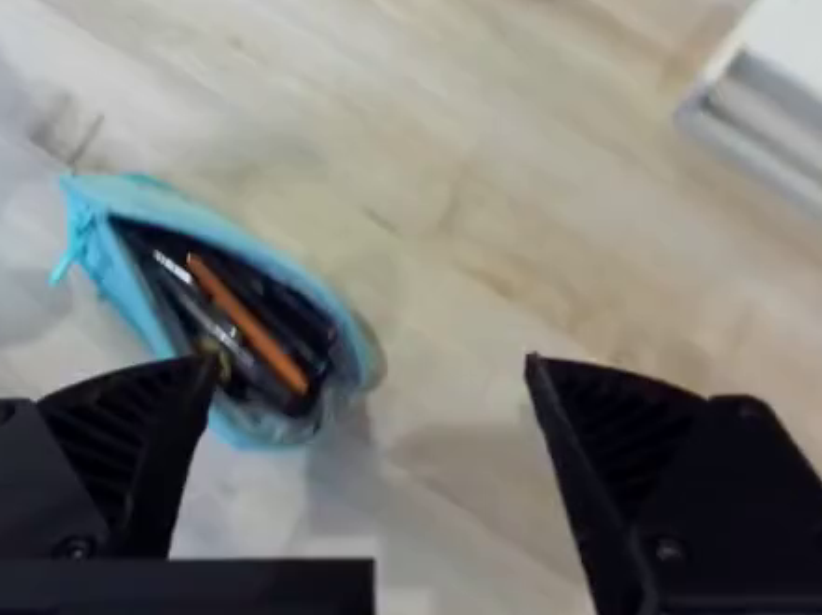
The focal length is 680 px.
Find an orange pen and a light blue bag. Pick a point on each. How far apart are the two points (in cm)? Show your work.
Orange pen: pixel (269, 351), depth ≈ 42.6 cm
Light blue bag: pixel (127, 196), depth ≈ 41.0 cm
Offset in the image plane ≈ 12.6 cm
Depth offset = 42.6 - 41.0 = 1.6 cm
Total distance = √(offset in the image plane² + depth offset²) = √(12.6² + 1.6²) = 12.7 cm
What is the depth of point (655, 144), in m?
0.48
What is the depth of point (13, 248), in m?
0.48
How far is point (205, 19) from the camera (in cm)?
51.1
